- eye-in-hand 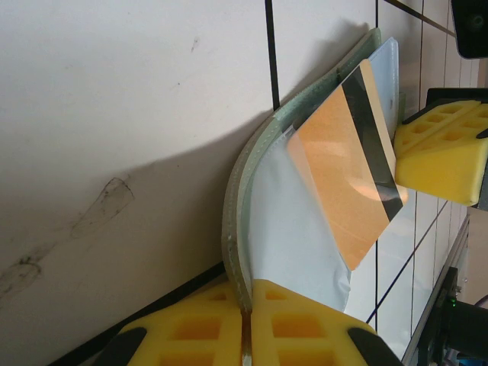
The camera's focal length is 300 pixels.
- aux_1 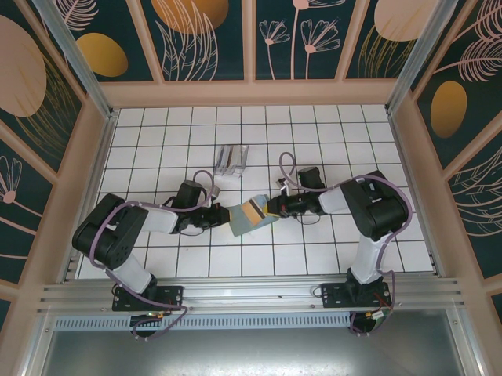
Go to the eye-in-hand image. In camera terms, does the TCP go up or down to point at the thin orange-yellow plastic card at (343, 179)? Up
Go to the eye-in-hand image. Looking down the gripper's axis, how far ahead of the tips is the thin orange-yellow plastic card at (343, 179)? Approx. 46 millimetres
